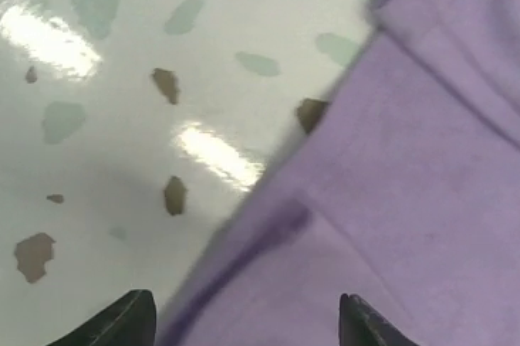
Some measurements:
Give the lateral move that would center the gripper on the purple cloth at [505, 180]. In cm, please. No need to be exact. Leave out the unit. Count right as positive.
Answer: +11
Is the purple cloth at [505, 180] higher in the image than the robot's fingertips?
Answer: yes
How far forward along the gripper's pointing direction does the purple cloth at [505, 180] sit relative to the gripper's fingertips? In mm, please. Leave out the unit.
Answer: 85
